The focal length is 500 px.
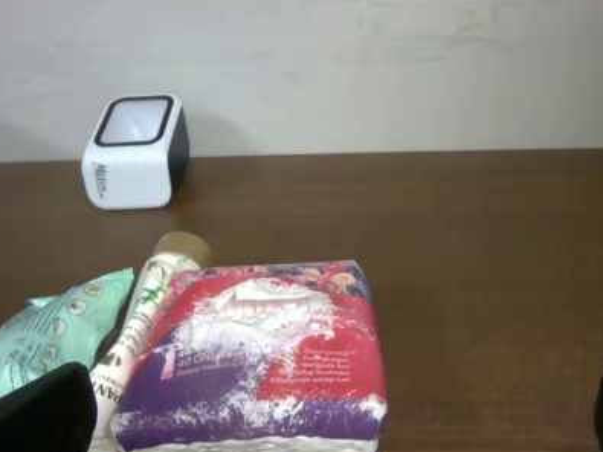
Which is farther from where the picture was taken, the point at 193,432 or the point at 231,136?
the point at 231,136

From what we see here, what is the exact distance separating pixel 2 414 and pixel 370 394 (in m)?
0.185

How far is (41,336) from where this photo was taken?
306 mm

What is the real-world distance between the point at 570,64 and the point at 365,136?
0.253 meters

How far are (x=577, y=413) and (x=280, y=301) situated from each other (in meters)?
0.184

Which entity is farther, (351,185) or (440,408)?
(351,185)

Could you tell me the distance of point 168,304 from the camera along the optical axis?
1.015 feet

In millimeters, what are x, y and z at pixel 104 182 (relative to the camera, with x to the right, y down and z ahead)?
(-202, -45, 525)

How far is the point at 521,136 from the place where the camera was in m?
0.596

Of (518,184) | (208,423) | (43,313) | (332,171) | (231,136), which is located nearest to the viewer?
(208,423)

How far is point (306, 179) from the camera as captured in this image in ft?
1.883

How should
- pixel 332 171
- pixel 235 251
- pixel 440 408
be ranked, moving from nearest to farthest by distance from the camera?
pixel 440 408, pixel 235 251, pixel 332 171

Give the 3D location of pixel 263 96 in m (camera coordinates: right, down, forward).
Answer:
(-0.046, -0.159, 0.609)

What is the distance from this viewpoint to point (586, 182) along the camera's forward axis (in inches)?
20.10

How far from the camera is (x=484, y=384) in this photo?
11.89 inches

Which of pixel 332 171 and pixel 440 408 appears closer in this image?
pixel 440 408

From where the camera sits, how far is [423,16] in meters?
0.538

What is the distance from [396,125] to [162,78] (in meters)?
0.292

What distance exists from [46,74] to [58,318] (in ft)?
1.394

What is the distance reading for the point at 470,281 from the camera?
1.271ft

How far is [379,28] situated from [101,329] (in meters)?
0.426

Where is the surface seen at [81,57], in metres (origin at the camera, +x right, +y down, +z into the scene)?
(-0.264, -0.205, 0.611)

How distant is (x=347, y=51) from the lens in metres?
0.569
